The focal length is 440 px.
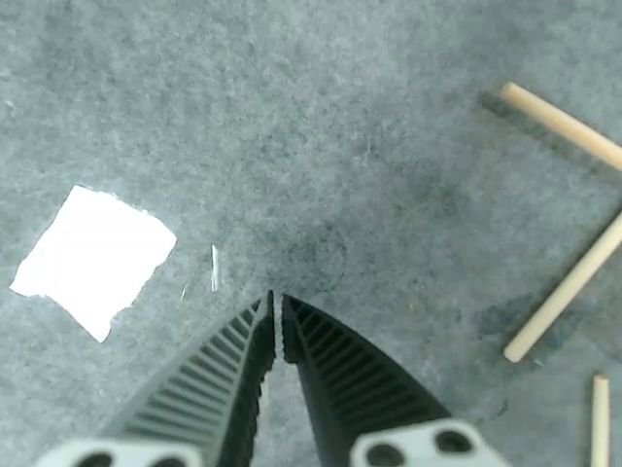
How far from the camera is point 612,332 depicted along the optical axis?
15.9 cm

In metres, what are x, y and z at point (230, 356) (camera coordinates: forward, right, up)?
(0.100, -0.018, -0.028)

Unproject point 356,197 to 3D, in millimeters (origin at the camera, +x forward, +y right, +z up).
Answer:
(139, 15, 11)

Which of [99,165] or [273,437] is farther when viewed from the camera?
[273,437]

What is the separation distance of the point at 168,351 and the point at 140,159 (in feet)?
0.20

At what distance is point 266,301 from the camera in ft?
0.40

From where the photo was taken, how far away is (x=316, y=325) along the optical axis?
11.6 centimetres

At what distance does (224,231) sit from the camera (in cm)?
13.8

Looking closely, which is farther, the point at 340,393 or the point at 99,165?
the point at 99,165

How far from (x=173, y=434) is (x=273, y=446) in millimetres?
88

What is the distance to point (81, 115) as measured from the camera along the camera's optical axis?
0.13 metres

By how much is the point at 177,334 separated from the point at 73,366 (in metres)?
0.04

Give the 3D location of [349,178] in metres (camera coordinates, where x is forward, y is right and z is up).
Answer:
(0.138, 0.013, 0.017)

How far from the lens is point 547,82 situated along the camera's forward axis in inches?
5.41

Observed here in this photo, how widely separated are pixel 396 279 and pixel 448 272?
0.059 feet

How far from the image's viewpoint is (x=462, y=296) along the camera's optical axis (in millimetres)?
150

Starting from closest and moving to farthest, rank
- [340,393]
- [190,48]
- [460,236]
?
[340,393] < [190,48] < [460,236]

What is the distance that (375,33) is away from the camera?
129mm

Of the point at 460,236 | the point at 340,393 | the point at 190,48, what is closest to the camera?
the point at 340,393

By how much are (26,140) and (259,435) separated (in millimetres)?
119

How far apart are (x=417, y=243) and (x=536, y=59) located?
0.220ft

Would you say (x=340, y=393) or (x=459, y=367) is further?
(x=459, y=367)

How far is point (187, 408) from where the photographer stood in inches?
3.31
